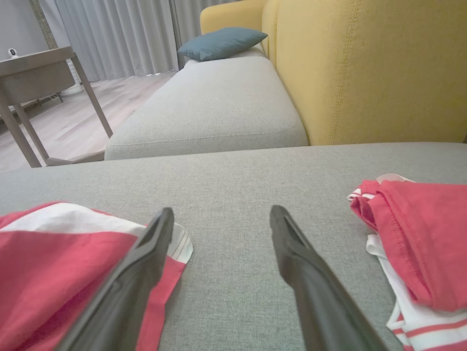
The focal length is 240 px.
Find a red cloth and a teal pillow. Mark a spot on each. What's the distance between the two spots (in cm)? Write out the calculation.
Red cloth: at (452, 228), depth ≈ 18.0 cm
Teal pillow: at (223, 43), depth ≈ 149.0 cm
Gap across the image ≈ 99.0 cm
Depth gap = 149.0 - 18.0 = 131.0 cm
Straight-line distance = √(gap across the image² + depth gap²) = √(99.0² + 131.0²) = 164.2 cm
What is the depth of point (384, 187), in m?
0.222
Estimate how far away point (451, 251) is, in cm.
17.1
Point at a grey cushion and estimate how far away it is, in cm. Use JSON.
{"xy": [231, 312], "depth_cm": 19.5}
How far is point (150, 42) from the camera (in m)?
3.311
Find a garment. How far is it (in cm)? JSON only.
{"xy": [11, 269], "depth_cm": 16.5}
